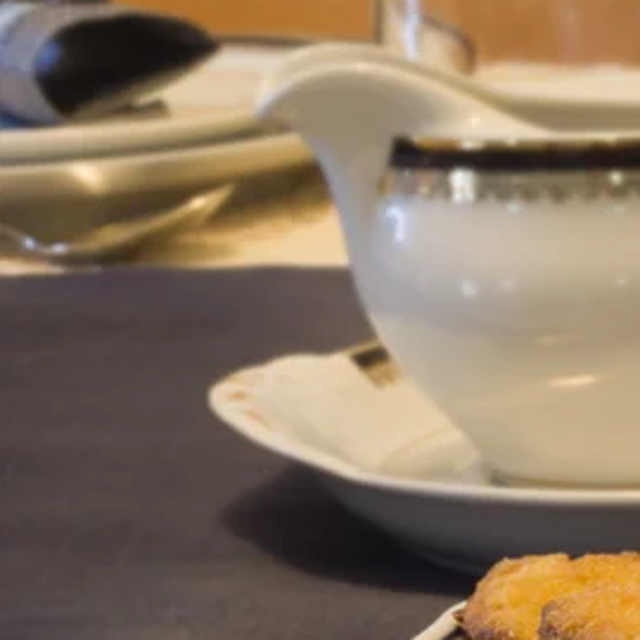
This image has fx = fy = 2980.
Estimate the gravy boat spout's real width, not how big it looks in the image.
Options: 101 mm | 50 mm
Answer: 50 mm
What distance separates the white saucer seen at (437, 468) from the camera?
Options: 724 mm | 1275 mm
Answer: 724 mm
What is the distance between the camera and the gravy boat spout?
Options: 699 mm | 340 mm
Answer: 699 mm
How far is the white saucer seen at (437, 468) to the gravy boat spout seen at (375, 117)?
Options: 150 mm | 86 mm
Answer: 86 mm
